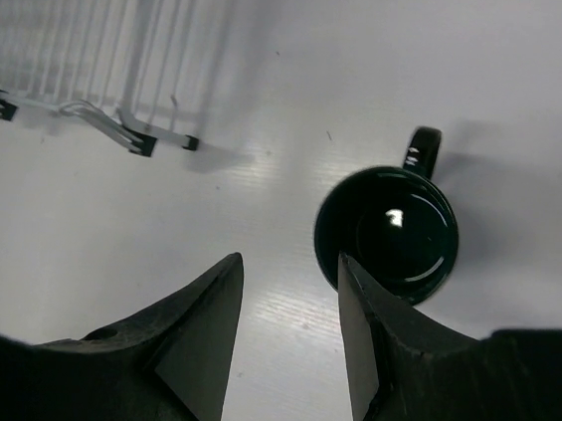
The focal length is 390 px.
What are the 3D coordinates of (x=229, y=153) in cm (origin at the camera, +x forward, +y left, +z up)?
(38.8, 5.0, 5.5)

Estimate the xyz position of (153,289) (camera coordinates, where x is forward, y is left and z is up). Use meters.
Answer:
(0.419, 0.134, -0.083)

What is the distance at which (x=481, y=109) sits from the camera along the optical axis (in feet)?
0.954

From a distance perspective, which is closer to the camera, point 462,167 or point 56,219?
point 462,167

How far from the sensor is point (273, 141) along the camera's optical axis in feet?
1.207

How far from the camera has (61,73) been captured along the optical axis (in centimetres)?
50.5

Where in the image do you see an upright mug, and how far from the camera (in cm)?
(386, 233), 31.4 cm

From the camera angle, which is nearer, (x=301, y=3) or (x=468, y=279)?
(x=468, y=279)

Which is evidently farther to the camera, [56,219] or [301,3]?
[56,219]

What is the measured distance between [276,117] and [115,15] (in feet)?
0.842

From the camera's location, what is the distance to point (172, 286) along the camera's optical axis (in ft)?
1.342

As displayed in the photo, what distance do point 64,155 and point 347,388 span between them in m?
0.424

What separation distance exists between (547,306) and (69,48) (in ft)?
1.895

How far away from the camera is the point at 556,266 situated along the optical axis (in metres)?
0.263

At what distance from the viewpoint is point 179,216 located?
0.410 meters

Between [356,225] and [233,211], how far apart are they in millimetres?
128

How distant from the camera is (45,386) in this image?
0.147ft

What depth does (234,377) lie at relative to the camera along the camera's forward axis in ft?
1.215
